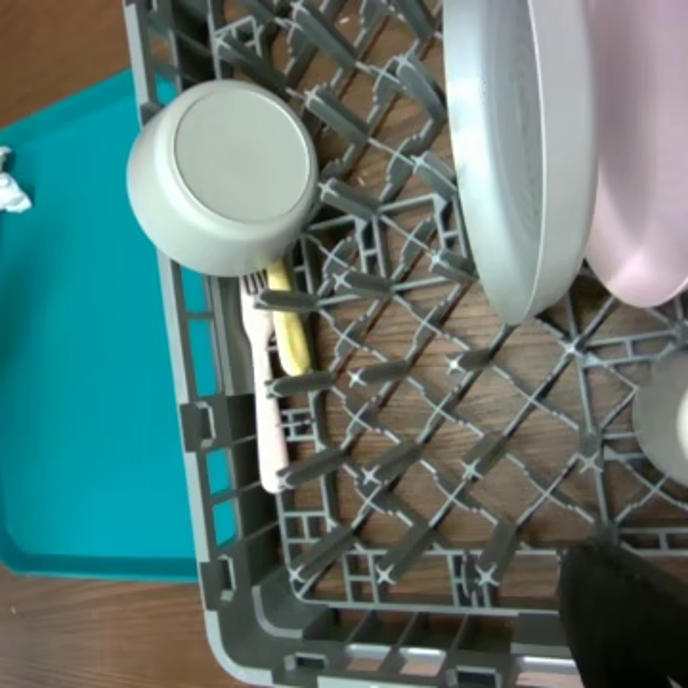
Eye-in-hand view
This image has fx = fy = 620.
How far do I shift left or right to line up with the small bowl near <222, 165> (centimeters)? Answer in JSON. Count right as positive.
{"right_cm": -2.9}

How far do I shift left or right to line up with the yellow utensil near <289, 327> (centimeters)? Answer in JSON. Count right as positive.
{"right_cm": 1.1}

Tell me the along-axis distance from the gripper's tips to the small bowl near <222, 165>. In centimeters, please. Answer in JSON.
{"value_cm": 28.6}

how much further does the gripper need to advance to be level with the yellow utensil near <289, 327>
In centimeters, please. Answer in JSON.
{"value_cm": 30.4}

